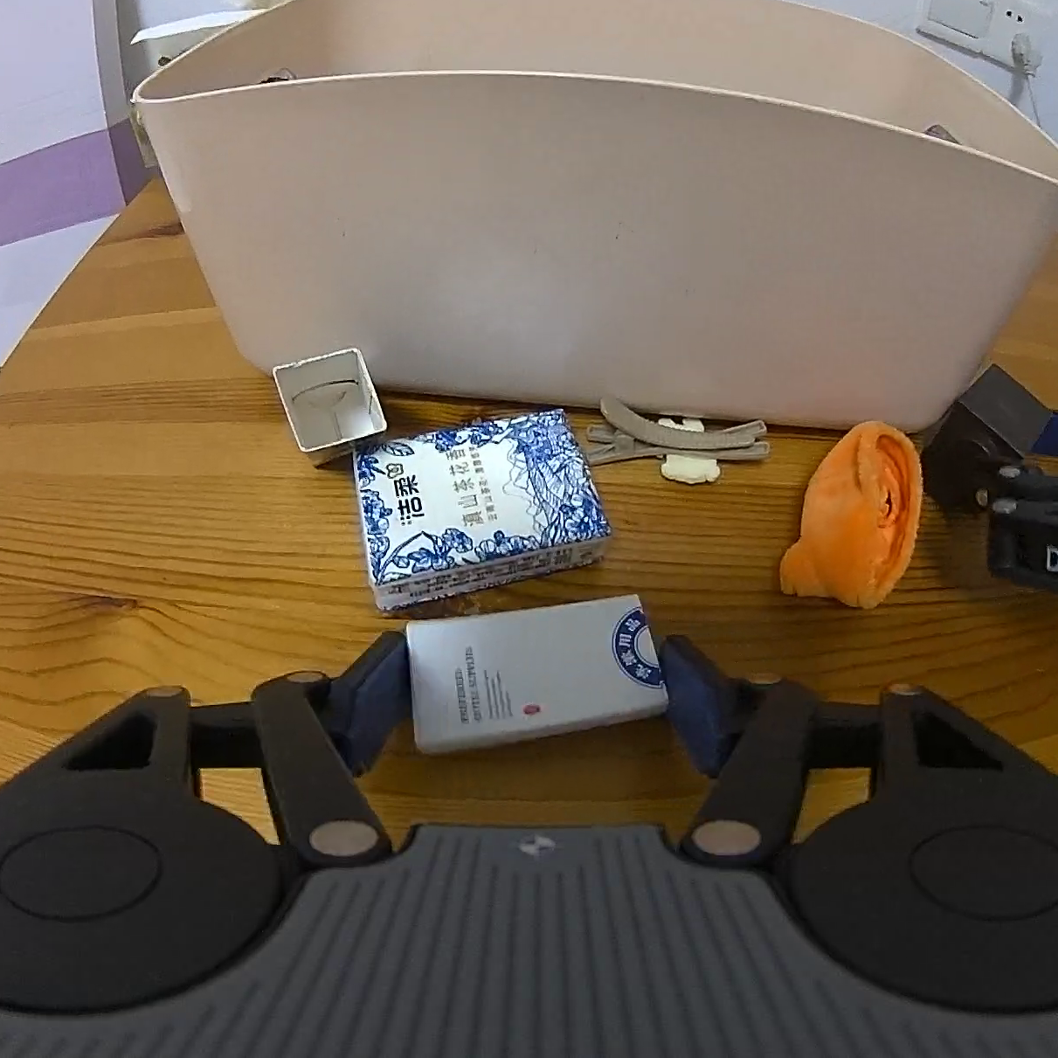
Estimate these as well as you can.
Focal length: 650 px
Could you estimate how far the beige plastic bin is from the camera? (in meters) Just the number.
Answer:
0.14
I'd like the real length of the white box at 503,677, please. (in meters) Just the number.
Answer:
0.05
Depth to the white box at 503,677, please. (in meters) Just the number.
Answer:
0.14
